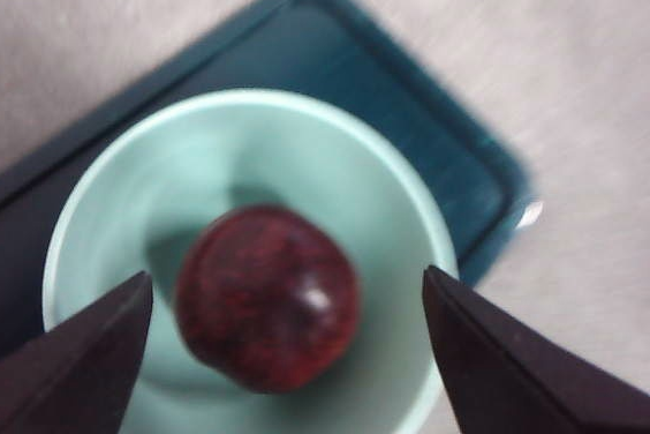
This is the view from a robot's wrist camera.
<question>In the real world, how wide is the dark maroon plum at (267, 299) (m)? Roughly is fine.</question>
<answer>Around 0.06 meters, I'd say.</answer>
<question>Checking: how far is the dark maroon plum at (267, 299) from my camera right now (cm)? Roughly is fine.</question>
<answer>Its depth is about 15 centimeters.</answer>
